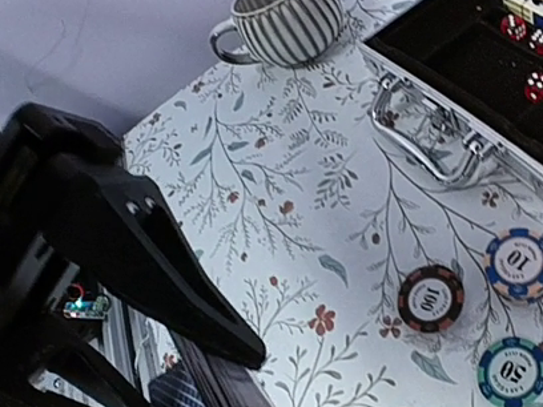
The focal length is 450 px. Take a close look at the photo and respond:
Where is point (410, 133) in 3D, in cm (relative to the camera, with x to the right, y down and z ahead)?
(10.2, -5.2, 32.2)

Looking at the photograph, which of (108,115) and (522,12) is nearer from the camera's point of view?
(522,12)

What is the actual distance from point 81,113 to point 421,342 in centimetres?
51.6

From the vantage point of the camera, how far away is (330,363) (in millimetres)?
263

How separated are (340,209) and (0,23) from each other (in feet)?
1.505

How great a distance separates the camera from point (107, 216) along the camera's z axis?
114 millimetres

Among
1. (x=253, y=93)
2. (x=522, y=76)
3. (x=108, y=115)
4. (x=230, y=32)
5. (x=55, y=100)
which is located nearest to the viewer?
(x=522, y=76)

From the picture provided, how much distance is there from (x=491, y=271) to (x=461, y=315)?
33 mm

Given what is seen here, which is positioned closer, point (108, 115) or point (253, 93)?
point (253, 93)

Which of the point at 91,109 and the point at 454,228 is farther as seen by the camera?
the point at 91,109

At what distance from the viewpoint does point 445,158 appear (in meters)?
0.297

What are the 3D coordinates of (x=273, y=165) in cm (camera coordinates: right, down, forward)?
(0.2, -3.1, 37.8)

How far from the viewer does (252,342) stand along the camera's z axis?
0.139 meters

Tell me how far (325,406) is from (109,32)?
482 millimetres

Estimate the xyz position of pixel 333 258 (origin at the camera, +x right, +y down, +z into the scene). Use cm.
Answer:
(4.1, 3.7, 30.1)

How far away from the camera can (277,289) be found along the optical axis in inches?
12.27

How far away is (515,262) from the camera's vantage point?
217 millimetres

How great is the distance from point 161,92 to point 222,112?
170 millimetres

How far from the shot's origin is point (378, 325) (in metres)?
0.260

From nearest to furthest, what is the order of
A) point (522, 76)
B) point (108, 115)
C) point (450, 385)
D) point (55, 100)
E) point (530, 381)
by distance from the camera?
point (530, 381) < point (450, 385) < point (522, 76) < point (55, 100) < point (108, 115)

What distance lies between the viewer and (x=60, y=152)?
11.7cm

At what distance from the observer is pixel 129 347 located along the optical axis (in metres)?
0.357

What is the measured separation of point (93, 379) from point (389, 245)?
0.665ft
